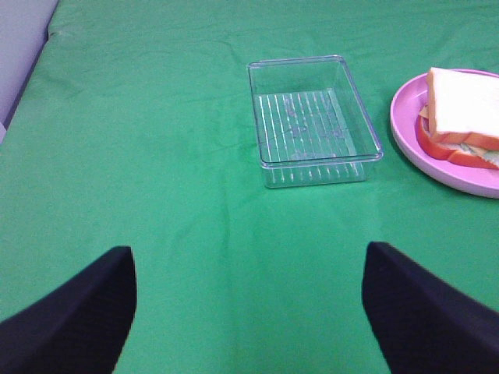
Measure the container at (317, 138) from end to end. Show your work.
Real span ≈ 14.1 cm
Edges: (256, 128), (366, 113)
Apparent span = √((366 − 256)² + (128 − 113)²) = 111 px
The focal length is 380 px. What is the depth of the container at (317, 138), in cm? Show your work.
Depth = focal length × real span ÷ apparent span = 380 × 14.1 ÷ 111 = 48.3 cm
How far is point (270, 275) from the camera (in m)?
0.379
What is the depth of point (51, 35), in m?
0.678
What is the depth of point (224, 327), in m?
0.348
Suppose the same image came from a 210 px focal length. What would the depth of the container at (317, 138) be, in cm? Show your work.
Depth = focal length × real span ÷ apparent span = 210 × 14.1 ÷ 111 = 26.7 cm
